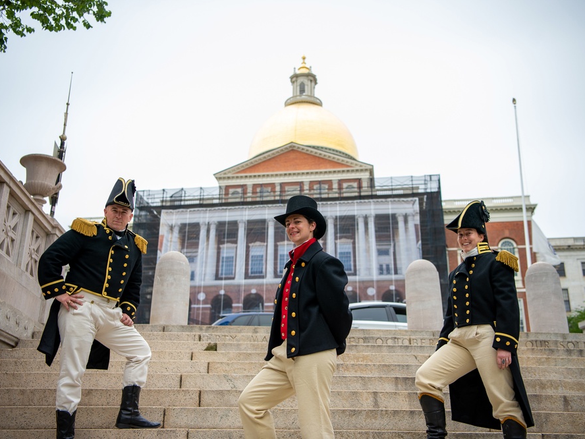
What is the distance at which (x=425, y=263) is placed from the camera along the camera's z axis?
42.4 ft

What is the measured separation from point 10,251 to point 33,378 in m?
2.58

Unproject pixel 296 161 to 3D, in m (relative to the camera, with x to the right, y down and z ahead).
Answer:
(0.36, -5.68, 59.84)

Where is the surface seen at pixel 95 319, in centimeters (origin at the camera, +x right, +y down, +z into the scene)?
(-172, 87, 531)

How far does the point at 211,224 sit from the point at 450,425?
42240 mm

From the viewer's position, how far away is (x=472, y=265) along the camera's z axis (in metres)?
5.32

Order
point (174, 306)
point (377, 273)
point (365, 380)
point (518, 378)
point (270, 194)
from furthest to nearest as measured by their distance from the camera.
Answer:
1. point (270, 194)
2. point (377, 273)
3. point (174, 306)
4. point (365, 380)
5. point (518, 378)

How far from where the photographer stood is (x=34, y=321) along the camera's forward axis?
9428mm

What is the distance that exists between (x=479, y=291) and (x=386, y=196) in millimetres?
42878

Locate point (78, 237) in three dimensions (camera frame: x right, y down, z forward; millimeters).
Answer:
(-1927, 163, 5498)

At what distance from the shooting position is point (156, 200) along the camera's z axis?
50307 mm

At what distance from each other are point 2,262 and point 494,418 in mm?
6504

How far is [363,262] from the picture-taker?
4447 cm

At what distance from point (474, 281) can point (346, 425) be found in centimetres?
196

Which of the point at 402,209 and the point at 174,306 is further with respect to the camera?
the point at 402,209

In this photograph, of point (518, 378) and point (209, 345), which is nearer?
point (518, 378)

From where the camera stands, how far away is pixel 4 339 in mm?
8035

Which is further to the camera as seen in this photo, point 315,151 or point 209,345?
point 315,151

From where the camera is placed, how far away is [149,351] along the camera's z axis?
5.60 m

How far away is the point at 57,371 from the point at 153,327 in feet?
10.6

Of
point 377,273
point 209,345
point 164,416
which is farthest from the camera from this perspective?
point 377,273

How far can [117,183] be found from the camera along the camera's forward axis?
563cm

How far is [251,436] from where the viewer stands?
4125 mm
